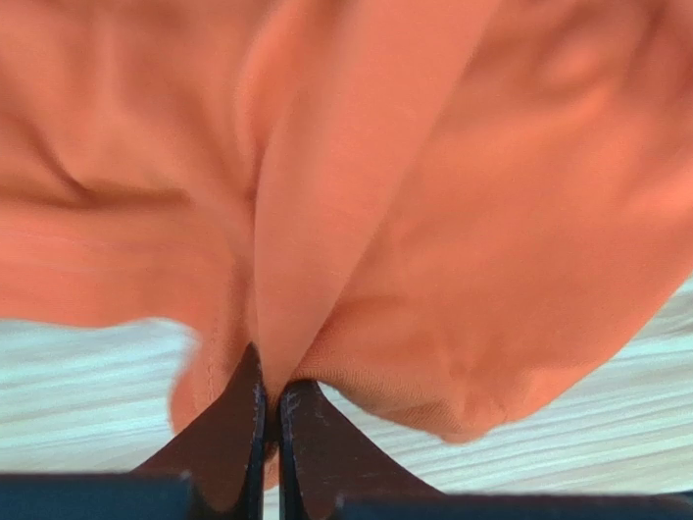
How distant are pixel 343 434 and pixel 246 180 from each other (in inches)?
3.96

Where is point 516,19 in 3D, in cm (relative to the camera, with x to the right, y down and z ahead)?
(4.4, -6.4, 17.7)

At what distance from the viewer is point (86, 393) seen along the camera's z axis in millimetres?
195

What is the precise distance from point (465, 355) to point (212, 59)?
0.367 ft

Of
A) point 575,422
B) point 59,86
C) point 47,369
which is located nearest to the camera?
point 59,86

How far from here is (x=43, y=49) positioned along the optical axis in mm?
167

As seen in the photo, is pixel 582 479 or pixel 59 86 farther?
pixel 582 479

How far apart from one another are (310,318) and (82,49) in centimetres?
9.6

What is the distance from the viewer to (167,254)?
0.602 ft

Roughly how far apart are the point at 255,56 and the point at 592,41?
0.298ft

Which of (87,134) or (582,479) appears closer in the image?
(87,134)

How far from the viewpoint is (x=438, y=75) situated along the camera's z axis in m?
0.17

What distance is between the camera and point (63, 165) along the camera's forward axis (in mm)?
175

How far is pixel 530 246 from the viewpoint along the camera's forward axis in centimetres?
19.0

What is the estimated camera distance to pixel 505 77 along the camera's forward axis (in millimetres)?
179

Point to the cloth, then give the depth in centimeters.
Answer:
[348,186], 16.7 centimeters

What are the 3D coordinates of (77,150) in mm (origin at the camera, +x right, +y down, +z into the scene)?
(-76, -31, 173)

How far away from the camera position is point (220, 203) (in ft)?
0.58
